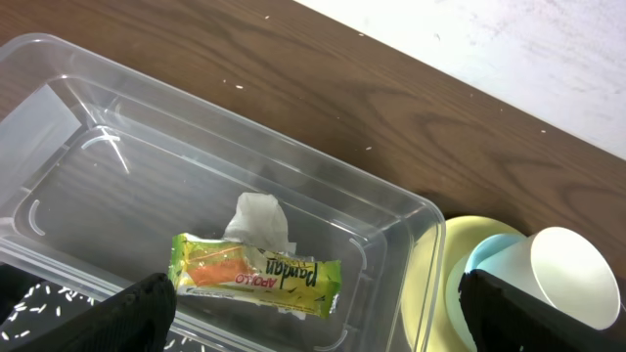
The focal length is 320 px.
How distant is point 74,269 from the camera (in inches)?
9.78

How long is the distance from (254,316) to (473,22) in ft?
1.31

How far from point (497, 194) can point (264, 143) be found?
0.29m

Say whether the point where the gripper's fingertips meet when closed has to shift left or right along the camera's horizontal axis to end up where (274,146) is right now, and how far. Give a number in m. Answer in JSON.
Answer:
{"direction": "left", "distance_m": 0.030}

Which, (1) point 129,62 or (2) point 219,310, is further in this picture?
(1) point 129,62

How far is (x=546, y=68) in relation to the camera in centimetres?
38.7

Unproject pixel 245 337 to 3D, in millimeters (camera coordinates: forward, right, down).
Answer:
(255, -57, 130)

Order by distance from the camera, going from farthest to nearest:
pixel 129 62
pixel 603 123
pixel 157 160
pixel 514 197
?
1. pixel 603 123
2. pixel 514 197
3. pixel 129 62
4. pixel 157 160

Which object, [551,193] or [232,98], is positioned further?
[551,193]

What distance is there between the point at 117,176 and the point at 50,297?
0.11 metres

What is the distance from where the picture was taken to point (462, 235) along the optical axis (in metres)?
0.34

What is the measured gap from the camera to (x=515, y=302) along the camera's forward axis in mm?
71

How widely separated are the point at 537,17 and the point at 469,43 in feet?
0.24

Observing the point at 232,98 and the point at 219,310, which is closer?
the point at 219,310

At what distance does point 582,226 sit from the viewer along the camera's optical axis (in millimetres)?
382

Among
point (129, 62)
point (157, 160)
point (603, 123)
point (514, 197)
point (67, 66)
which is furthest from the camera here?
point (603, 123)

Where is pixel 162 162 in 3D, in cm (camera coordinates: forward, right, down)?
(30.2, -14.6, -1.3)

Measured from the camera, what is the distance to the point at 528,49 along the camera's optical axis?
0.38m

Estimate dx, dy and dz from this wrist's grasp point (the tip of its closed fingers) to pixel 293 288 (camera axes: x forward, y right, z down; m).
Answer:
(0.142, -0.015, 0.050)

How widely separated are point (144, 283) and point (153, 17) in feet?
1.30

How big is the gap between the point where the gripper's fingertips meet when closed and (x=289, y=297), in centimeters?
15.3

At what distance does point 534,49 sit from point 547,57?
0.02 meters

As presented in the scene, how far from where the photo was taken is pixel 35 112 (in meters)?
0.25

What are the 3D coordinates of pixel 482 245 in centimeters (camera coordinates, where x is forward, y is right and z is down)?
(30.0, 15.9, 6.6)

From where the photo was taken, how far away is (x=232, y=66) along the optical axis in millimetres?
371

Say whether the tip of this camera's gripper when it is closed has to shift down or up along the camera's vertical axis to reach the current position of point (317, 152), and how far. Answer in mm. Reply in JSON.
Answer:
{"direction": "up", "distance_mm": 52}

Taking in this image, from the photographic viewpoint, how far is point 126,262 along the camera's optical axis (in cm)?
26.1
